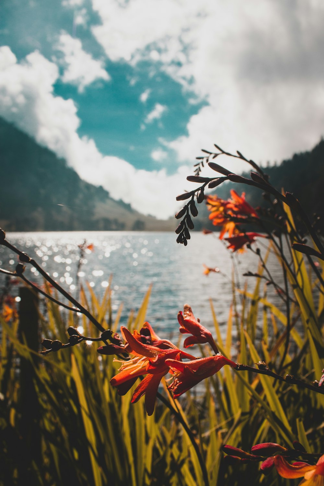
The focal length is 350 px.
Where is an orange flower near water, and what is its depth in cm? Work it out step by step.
Pixel: (142, 367)
Edge pixels: (137, 333), (149, 414)
Size in pixels = √((149 − 137)² + (414 − 333)²) = 82 px
Actual size ≈ 4.3 cm
Depth = focal length × actual size / size in pixels = 350 × 4.3 / 82 = 18.4 cm
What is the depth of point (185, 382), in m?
0.17
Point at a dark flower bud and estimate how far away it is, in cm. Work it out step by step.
Pixel: (268, 448)
Edge pixels: (251, 449), (286, 448)
Size in pixels = √((286 − 251)² + (449 − 448)²) = 35 px
Actual size ≈ 1.5 cm
Depth = focal length × actual size / size in pixels = 350 × 1.5 / 35 = 15.0 cm
